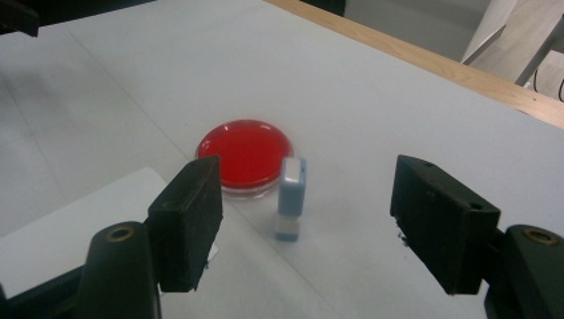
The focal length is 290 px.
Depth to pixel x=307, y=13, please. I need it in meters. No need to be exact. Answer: The camera is 0.52 meters from pixel x=307, y=13.
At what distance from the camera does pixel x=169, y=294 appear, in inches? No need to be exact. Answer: Roughly 7 inches from the viewpoint.
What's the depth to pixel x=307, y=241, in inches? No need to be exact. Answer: Close to 8 inches.
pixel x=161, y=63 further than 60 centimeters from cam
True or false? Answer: false
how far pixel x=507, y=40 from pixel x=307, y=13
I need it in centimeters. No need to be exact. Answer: Around 189 centimeters, point to point.
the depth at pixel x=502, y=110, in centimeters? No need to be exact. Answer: About 31 centimeters.
